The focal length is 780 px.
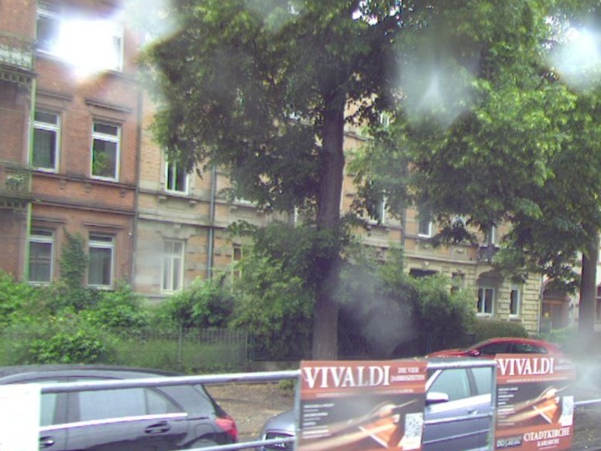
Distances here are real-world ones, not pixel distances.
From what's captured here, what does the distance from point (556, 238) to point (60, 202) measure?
55.3 ft

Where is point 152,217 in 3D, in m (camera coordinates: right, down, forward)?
(-5.20, -0.22, 28.03)

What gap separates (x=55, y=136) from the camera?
86.0 feet

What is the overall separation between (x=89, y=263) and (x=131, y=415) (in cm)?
2211

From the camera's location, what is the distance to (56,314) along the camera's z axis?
65.2ft

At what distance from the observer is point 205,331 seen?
22802 millimetres

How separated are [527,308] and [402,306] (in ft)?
62.9

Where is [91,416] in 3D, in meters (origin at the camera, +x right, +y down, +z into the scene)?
(-1.62, 1.44, 6.04)

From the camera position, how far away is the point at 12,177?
78.8ft

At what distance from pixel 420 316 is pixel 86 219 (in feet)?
38.3

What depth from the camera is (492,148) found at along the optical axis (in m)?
11.5

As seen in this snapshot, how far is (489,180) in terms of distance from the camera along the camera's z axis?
1215 cm

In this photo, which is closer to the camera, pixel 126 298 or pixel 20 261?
pixel 20 261

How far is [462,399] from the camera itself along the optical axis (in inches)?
342

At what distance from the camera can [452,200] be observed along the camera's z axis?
13.2m

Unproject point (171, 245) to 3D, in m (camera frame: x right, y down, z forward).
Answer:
(-4.71, 0.77, 28.94)

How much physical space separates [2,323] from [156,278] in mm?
7138

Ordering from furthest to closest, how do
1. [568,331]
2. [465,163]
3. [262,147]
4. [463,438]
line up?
[568,331] > [262,147] > [465,163] > [463,438]

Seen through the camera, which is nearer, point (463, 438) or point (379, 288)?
point (463, 438)

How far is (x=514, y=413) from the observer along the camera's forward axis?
6.16 meters

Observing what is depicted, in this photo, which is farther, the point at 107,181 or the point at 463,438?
the point at 107,181

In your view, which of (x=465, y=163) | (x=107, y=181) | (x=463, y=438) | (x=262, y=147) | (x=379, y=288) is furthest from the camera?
(x=107, y=181)

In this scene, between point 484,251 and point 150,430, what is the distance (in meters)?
35.0
